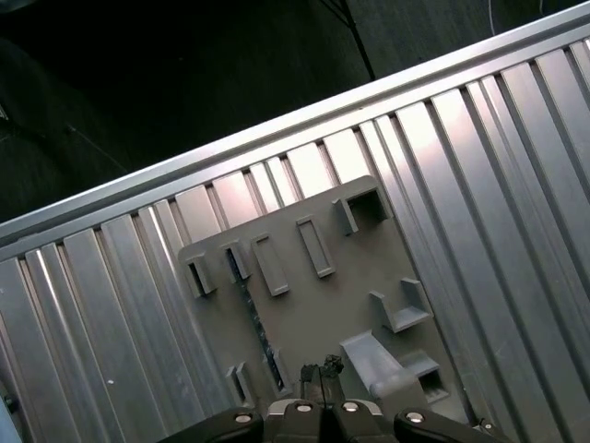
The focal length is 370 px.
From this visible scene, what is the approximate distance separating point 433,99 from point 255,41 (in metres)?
0.99

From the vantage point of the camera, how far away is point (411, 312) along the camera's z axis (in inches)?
13.09

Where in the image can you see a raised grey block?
(372, 361)

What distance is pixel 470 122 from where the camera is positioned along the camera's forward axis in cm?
36.9

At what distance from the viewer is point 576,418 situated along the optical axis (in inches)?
14.05

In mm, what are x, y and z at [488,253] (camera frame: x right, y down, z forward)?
(194, 27, 363)

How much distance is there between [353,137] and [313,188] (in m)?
0.07

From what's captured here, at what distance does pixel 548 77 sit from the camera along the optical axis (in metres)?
0.37

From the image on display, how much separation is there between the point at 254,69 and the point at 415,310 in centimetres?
106.0

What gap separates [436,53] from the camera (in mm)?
1197

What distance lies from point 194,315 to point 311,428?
274 millimetres

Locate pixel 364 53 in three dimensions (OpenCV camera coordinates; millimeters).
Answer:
(224, -545, 1149)

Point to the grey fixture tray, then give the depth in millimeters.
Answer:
[341, 268], 353 millimeters

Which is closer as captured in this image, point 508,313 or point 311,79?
point 508,313

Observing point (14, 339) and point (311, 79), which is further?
point (311, 79)

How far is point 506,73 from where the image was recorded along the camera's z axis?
0.37m

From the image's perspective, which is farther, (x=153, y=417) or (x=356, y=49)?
(x=356, y=49)

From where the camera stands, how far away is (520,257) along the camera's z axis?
1.188 feet

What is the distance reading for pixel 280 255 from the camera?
0.35m
